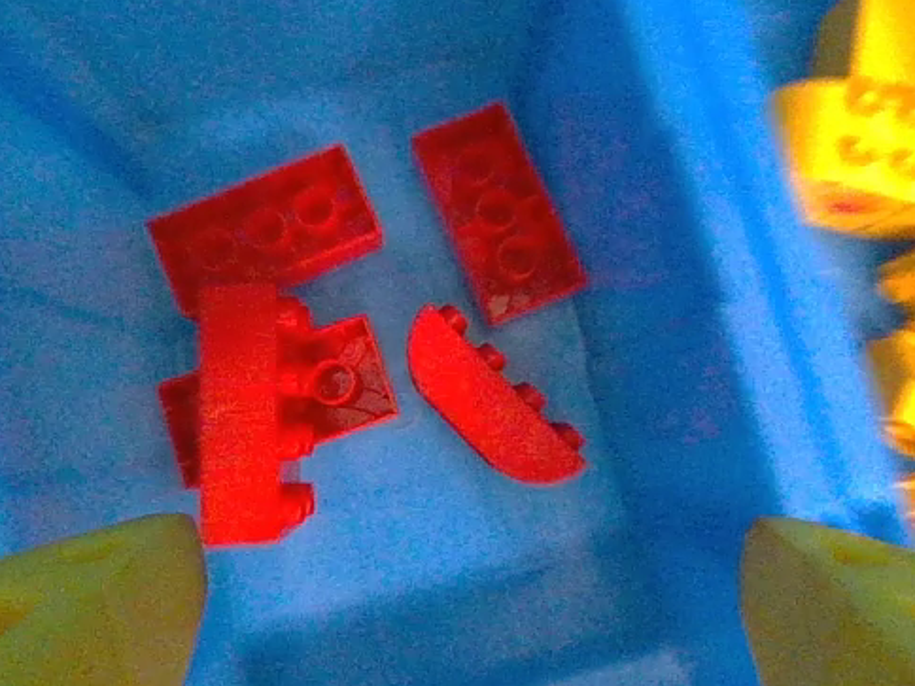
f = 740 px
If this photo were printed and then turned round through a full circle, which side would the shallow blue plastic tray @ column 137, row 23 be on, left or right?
left

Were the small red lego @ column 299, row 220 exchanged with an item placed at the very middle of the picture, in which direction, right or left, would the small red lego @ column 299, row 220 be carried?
right

